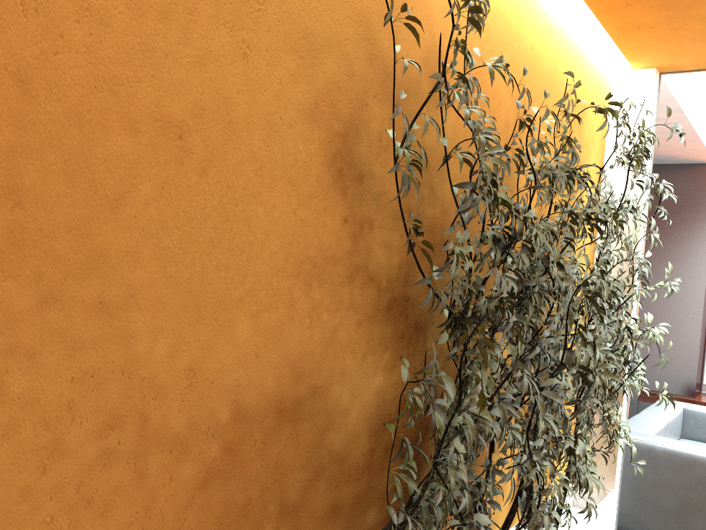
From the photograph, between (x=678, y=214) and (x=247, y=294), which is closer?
(x=247, y=294)

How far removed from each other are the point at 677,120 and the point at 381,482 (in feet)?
13.8

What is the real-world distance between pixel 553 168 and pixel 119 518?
1726mm

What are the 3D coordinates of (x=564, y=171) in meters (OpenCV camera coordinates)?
(0.79, -0.35, 2.39)

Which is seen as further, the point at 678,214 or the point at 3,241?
the point at 678,214

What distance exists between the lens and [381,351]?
6.81ft

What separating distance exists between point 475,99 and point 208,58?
3.60 ft

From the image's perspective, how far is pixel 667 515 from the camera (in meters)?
4.11

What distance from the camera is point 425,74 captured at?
2.16m

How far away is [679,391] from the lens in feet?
21.5

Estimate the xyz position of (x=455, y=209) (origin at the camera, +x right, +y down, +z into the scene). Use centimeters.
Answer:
(39, -21, 242)

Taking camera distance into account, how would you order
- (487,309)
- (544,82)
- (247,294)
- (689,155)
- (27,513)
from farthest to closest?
(689,155)
(544,82)
(487,309)
(247,294)
(27,513)

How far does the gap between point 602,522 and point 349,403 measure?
2501 mm

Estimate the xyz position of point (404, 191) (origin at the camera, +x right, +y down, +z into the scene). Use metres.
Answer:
(0.15, -0.21, 1.80)

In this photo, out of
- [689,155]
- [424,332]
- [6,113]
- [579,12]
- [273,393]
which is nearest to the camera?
[6,113]

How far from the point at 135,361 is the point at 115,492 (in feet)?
0.87

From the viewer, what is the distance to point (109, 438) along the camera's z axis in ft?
4.18

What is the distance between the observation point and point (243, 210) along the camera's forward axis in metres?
1.52

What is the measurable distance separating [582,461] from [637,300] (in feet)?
4.08

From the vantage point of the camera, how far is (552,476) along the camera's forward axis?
198cm

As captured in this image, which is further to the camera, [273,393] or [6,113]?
[273,393]

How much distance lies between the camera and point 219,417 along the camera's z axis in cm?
151

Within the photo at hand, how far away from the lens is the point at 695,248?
21.4ft
